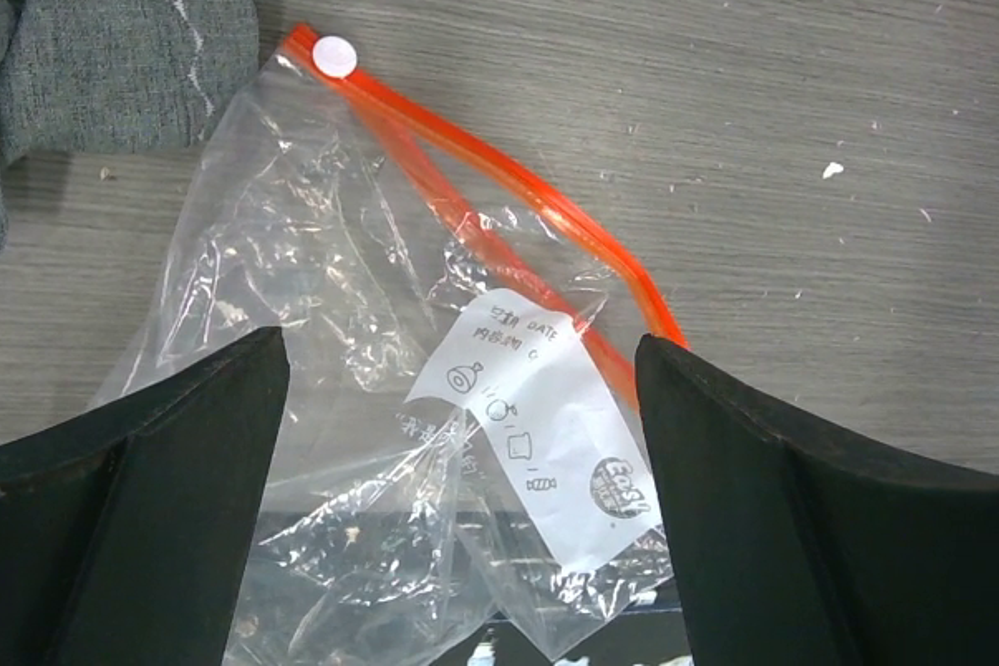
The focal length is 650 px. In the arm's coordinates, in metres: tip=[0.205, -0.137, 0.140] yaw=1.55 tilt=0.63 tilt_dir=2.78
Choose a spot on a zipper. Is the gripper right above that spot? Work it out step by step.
Zipper: pixel (390, 115)
Going straight down, the gripper lands at: (389, 224)
Error right in the image ≈ 0.001 m
Error up in the image ≈ 0.044 m
Image right, in the arm's axes = (cos(yaw), sin(yaw)) = (cos(1.55), sin(1.55)) = (0.021, 1.000)
Image up, in the arm's axes = (-sin(yaw), cos(yaw)) = (-1.000, 0.021)
Move = error right * image right + error up * image up = 0.001 * (0.021, 1.000) + 0.044 * (-1.000, 0.021) = (-0.044, 0.002) m
Target = tip + move = (0.205, -0.137) + (-0.044, 0.002) = (0.161, -0.135) m
Distance to move = sqrt((-0.044)^2 + 0.002^2) = 0.044 m
Lined up (within 0.02 m)? 0.044 >= 0.02, so no
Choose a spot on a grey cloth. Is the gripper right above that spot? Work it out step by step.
Grey cloth: pixel (98, 28)
Going straight down, the gripper lands at: (389, 224)
Error right in the image ≈ -0.094 m
Error up in the image ≈ 0.073 m
Image right, in the arm's axes = (cos(yaw), sin(yaw)) = (cos(1.55), sin(1.55)) = (0.021, 1.000)
Image up, in the arm's axes = (-sin(yaw), cos(yaw)) = (-1.000, 0.021)
Move = error right * image right + error up * image up = -0.094 * (0.021, 1.000) + 0.073 * (-1.000, 0.021) = (-0.075, -0.092) m
Target = tip + move = (0.205, -0.137) + (-0.075, -0.092) = (0.130, -0.229) m
Distance to move = sqrt((-0.075)^2 + (-0.092)^2) = 0.119 m
Lined up (within 0.02 m)? 0.119 >= 0.02, so no
